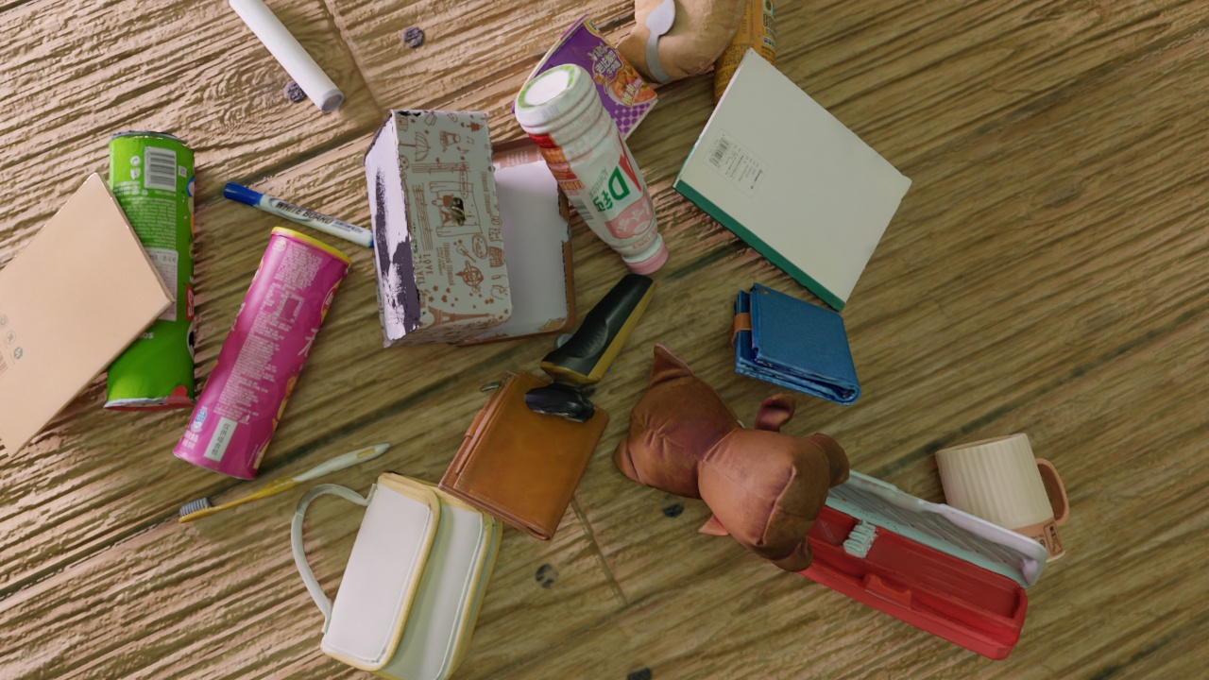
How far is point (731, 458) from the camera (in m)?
0.661
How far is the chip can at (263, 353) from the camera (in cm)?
75.1
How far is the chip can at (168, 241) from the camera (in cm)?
75.3
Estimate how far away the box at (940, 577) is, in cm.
71.0
